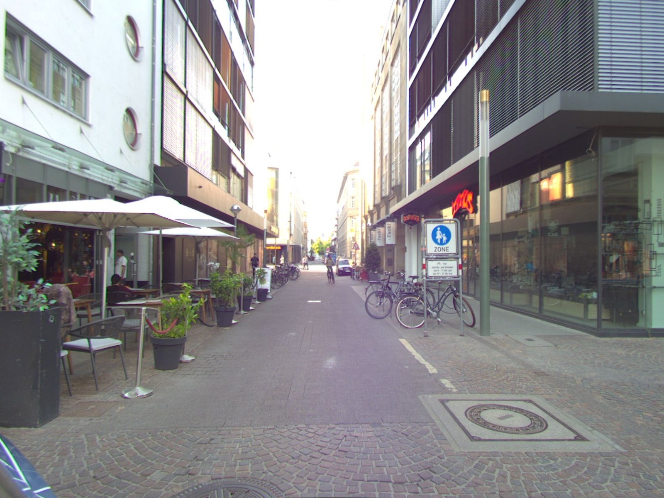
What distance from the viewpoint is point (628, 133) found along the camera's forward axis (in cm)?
791

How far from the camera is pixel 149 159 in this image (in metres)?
14.7

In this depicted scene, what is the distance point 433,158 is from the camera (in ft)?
59.9

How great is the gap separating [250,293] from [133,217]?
5152 millimetres

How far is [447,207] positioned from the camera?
20.5 m

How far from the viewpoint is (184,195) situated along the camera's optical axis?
1487cm

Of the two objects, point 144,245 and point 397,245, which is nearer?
point 144,245

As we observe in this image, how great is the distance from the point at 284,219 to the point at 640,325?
65.4 metres

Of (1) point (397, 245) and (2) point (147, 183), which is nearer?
(2) point (147, 183)

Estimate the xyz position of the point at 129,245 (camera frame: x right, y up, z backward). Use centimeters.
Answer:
(-703, 10, -1448)

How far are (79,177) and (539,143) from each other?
11.0 metres

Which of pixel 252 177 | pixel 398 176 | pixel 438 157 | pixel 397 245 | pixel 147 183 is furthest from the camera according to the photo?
pixel 252 177

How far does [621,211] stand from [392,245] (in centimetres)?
1241

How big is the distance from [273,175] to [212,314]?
62238 millimetres

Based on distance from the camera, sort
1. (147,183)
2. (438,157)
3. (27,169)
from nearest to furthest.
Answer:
(27,169)
(147,183)
(438,157)

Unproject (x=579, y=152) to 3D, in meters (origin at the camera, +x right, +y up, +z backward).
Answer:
(5.75, 2.19, -9.56)

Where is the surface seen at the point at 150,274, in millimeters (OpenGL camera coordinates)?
(-6324, -868, -14473)

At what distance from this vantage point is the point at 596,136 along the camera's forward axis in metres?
7.69

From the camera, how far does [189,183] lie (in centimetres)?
1501

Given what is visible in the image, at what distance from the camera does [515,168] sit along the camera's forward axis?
11148 millimetres

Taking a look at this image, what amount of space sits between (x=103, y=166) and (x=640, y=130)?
12.9m

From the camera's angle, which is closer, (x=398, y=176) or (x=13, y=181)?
(x=13, y=181)

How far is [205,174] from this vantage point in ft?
68.4
